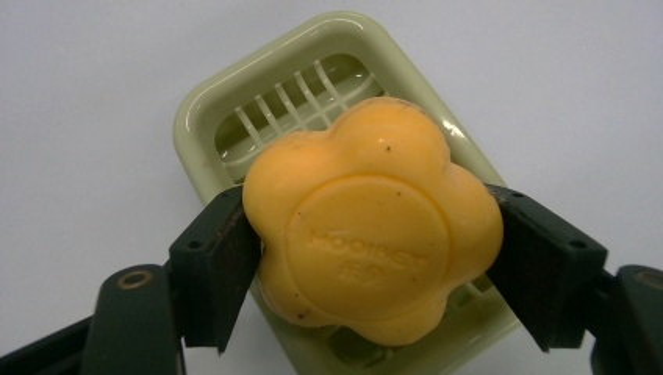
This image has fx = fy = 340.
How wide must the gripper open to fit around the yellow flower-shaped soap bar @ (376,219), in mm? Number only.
53
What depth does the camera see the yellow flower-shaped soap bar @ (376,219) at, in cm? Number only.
6.9
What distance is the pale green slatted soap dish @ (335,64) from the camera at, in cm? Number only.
13.2
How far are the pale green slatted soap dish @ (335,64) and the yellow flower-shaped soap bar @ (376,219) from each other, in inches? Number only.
3.3
